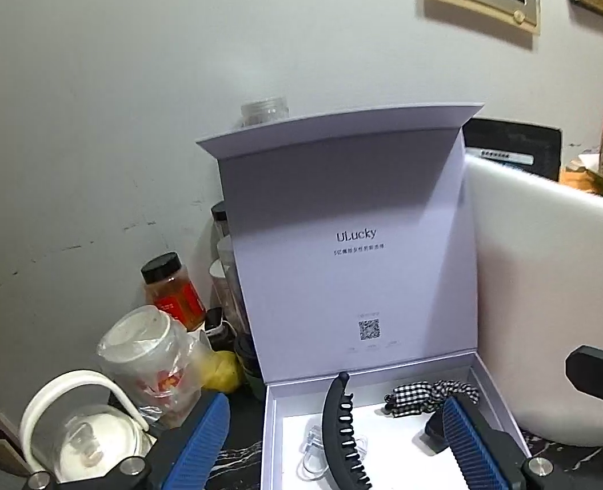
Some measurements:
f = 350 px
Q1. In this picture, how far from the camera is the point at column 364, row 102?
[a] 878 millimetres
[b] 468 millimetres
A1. b

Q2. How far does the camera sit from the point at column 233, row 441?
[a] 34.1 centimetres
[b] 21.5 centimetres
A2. a

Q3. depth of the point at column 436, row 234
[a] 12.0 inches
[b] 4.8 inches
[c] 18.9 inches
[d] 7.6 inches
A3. a

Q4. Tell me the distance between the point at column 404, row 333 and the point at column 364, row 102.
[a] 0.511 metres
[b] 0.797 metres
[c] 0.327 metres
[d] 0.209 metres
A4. c

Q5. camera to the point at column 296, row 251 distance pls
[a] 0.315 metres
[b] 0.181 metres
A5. a

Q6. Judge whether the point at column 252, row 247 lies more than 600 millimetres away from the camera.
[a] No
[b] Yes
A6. a

